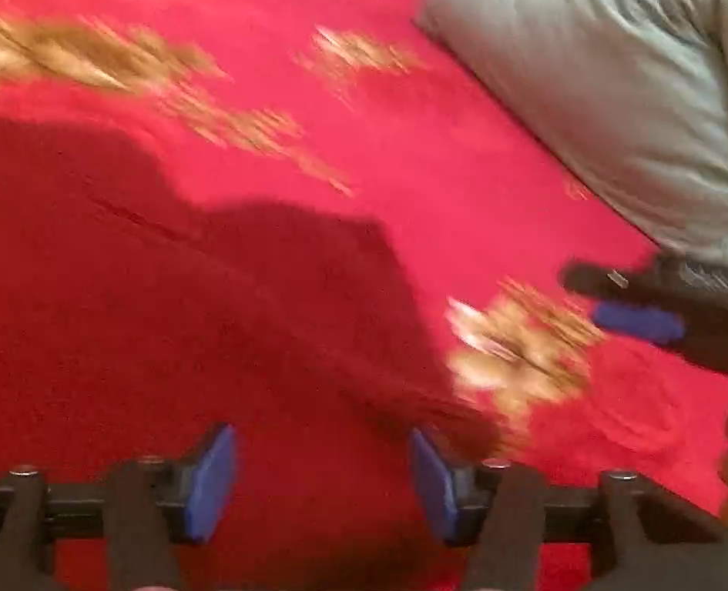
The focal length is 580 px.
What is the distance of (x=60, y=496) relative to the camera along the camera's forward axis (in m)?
0.083

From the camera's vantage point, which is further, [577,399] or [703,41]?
[703,41]

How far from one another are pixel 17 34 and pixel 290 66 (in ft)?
1.166

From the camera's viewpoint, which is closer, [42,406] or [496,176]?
[42,406]

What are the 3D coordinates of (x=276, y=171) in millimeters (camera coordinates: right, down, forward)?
(-80, -114, 517)

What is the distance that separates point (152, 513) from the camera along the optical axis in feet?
0.264

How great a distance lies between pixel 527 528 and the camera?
3.14 inches

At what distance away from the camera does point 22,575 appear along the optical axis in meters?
0.057

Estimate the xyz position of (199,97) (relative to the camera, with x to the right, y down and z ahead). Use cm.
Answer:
(-17.2, -21.1, 56.7)

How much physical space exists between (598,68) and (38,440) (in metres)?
0.844

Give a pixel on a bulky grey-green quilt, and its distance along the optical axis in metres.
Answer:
(649, 88), 0.730 metres

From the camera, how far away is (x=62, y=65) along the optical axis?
51.8cm

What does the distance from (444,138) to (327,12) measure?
1.346 feet

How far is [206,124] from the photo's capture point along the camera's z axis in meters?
0.533

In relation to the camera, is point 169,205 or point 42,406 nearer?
point 42,406

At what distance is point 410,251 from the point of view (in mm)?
509

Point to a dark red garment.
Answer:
[156,274]

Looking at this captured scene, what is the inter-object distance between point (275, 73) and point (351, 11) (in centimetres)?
44.7

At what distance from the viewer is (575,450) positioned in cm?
41.4
